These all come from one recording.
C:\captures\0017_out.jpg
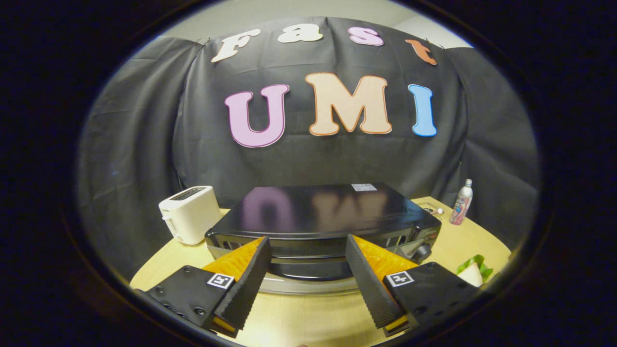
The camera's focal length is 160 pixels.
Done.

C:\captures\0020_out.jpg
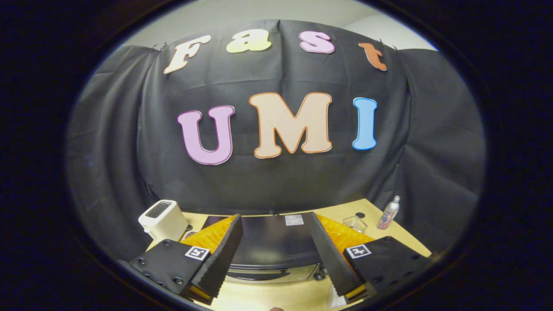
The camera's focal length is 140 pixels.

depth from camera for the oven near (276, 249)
Around 25.0 cm.
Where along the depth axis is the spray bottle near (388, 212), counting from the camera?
Around 39.9 cm.
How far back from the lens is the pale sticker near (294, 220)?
Around 36.3 cm.
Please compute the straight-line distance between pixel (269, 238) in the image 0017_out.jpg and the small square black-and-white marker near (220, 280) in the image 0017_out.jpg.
Around 11.1 cm.
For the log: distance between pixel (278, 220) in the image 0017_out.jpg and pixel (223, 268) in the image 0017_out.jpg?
Around 13.4 cm.
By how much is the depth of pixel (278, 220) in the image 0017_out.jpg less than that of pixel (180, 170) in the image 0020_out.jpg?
40.7 cm.
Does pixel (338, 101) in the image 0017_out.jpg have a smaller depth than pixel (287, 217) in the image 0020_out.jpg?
No.
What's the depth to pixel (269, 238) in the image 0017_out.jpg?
Around 16.8 cm.
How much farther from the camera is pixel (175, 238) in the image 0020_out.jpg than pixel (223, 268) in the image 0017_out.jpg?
29.1 cm.
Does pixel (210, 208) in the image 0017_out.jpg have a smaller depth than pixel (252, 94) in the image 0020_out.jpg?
Yes.
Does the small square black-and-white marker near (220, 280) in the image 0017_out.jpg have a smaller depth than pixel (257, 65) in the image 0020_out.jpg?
Yes.
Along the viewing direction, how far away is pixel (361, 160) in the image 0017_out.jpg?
Around 62.9 cm.
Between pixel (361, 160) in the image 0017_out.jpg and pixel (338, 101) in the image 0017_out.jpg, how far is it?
Around 29.7 cm.
